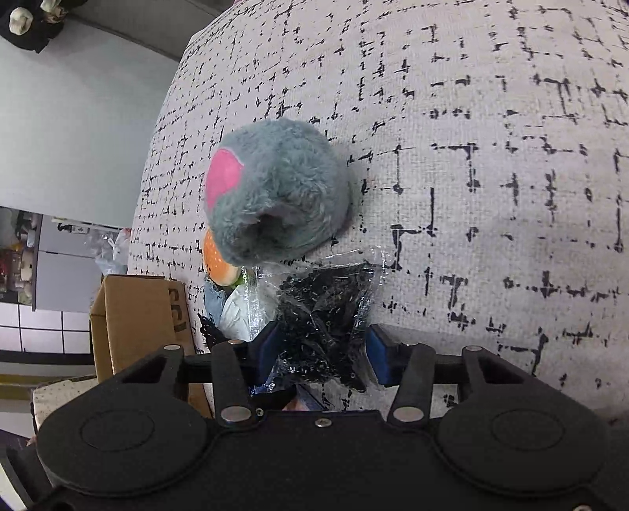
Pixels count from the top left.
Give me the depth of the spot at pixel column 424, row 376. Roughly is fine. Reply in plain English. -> Estimated at 74mm.
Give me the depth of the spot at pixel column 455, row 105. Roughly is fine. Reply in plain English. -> Estimated at 130mm.
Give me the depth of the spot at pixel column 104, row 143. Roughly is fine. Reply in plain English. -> Estimated at 992mm.
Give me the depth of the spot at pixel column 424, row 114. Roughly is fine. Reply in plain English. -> Estimated at 141mm.
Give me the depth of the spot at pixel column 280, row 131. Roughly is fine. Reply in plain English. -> Estimated at 128mm.
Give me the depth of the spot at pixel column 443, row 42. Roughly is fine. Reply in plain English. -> Estimated at 135mm.
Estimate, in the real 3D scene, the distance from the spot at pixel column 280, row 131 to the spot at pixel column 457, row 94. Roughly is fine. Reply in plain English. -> Around 97mm.
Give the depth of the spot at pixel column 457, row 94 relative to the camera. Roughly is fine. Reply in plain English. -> Somewhere near 129mm.
